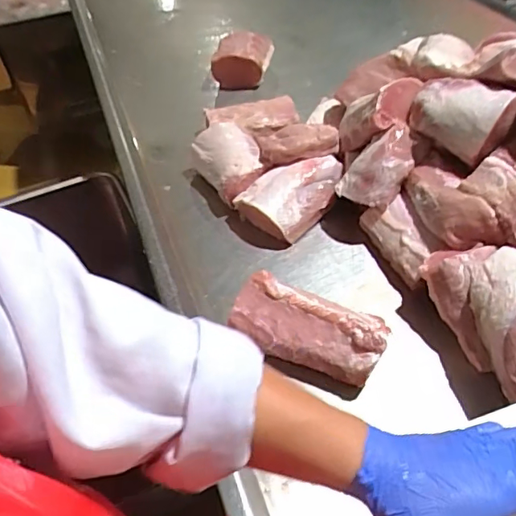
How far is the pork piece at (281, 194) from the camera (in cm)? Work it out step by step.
Edge pixels: (257, 227), (333, 156)
True size ≈ 17.2 cm
Apparent size = sqrt((333 - 257)^2 + (227 - 156)^2) = 104 px
Focal length ≈ 530 px
Distance = focal length * true size / apparent size = 530 * 17.2 / 104 = 87.7 cm
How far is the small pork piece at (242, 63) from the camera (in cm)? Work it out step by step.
Edge pixels: (210, 60), (270, 60)
True size ≈ 13.9 cm
Apparent size = 270 - 210 = 60 px
Distance = focal length * true size / apparent size = 530 * 13.9 / 60 = 122.8 cm
